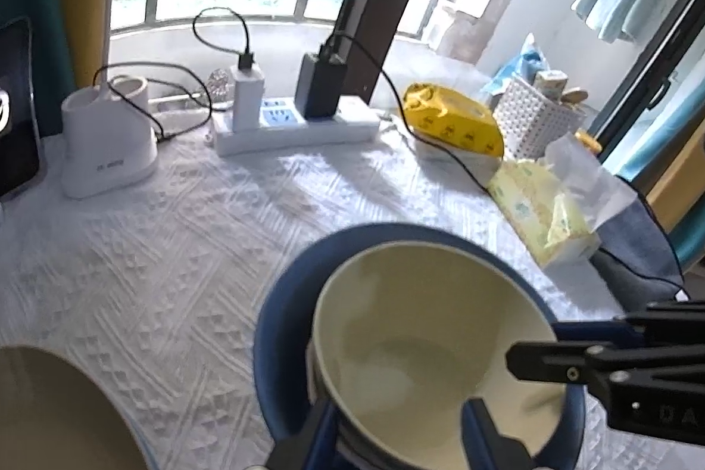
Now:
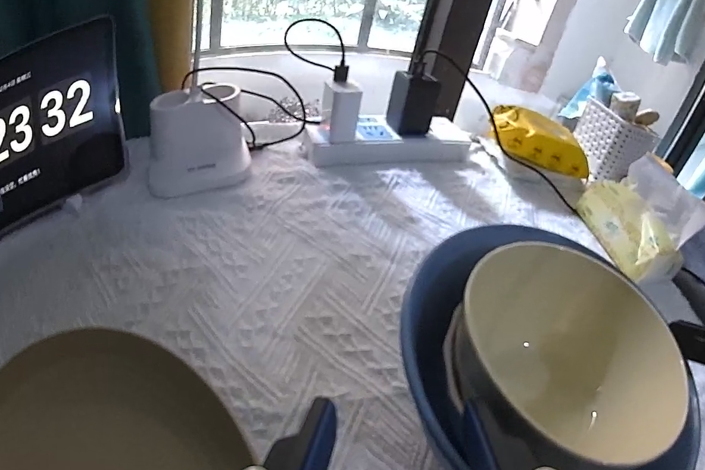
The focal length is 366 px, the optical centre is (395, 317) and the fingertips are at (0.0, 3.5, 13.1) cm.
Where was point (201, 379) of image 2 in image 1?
[100, 387]
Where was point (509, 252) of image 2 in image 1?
[370, 257]
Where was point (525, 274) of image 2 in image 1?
[390, 276]
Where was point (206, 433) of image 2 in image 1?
[110, 437]
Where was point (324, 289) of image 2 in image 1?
[216, 287]
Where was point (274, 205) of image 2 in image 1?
[175, 201]
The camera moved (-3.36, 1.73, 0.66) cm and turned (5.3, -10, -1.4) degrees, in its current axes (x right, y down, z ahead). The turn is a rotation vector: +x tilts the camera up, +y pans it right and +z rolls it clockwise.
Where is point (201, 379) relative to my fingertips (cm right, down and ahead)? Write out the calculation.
Same point in image 1: (100, 387)
Lens distortion: too large to triangulate
Depth by eye ≈ 14.3 cm
Right of the camera ≈ -8.5 cm
Down from the camera ≈ 2.7 cm
Offset = (right, down, depth) - fingertips = (-8.5, 2.7, 14.3) - (0.0, 3.5, 13.1) = (-8.5, -0.8, 1.2) cm
Between the fingers? no
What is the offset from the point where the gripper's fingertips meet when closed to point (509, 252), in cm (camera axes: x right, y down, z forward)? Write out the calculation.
Same point in image 1: (370, 257)
Lens distortion: too large to triangulate
Depth by eye ≈ 16.6 cm
Right of the camera ≈ 5.4 cm
Down from the camera ≈ -3.0 cm
Offset = (right, down, depth) - fingertips = (5.4, -3.0, 16.6) - (0.0, 3.5, 13.1) = (5.4, -6.5, 3.5) cm
Between the fingers? no
